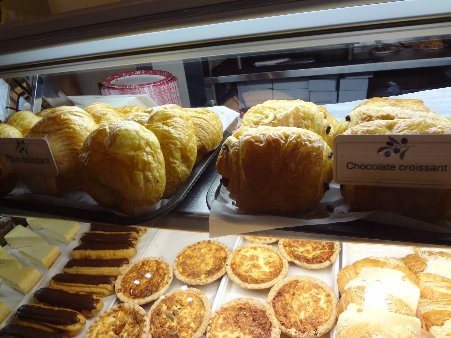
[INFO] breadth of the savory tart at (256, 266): 11 cm
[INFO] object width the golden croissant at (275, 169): 12 cm
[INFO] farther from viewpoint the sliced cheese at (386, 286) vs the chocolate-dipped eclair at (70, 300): The chocolate-dipped eclair
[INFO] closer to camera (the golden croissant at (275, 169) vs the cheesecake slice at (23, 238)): The golden croissant
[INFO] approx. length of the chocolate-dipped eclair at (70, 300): 12 cm
